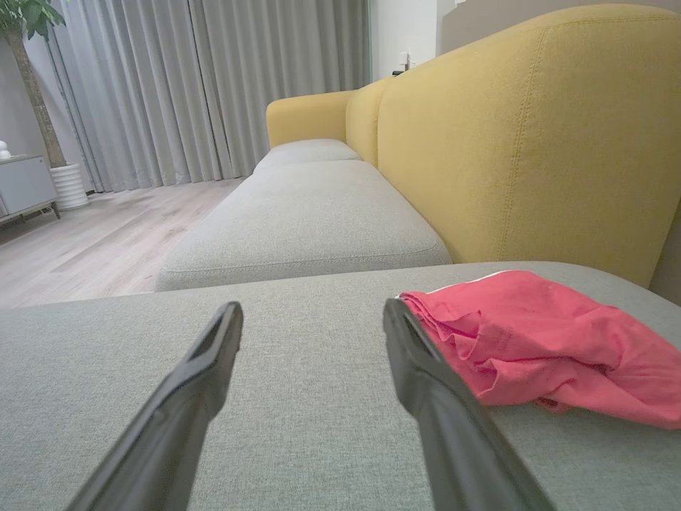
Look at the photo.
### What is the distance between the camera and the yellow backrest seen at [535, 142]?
Somewhere near 21.1 in.

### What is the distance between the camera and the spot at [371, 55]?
Somewhere near 125.0 in.

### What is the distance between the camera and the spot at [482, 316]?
Somewhere near 8.8 in.

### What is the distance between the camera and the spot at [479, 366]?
Somewhere near 8.6 in.

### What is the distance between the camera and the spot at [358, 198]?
Somewhere near 34.5 in.

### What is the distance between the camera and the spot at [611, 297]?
Somewhere near 15.1 in.

